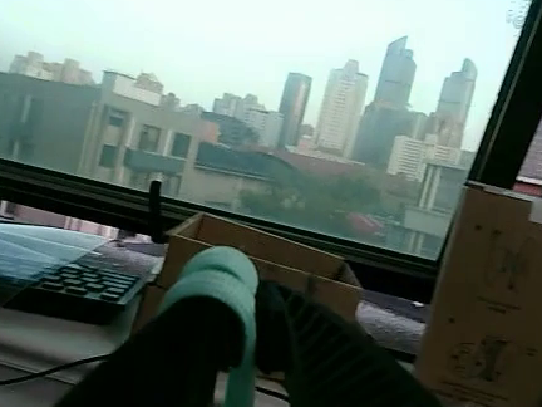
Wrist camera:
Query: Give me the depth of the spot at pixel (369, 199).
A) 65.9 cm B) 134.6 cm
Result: A
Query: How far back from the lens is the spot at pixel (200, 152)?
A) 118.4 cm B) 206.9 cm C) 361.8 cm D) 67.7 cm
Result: D
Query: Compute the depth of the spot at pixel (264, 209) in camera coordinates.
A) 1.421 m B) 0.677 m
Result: B
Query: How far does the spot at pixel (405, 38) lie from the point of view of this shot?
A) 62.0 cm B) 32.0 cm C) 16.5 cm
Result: A
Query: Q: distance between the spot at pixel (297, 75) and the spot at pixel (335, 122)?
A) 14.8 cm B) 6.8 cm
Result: B
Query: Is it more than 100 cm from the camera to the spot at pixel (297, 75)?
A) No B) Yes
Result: A
